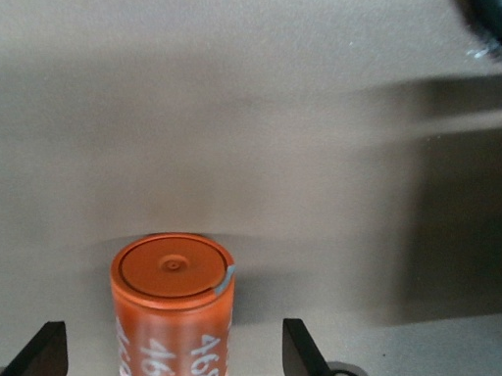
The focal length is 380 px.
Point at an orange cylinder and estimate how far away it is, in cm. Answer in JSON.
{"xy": [172, 279], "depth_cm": 13.2}
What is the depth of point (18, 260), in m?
0.160
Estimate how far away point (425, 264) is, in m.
0.170
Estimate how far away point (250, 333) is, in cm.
18.2
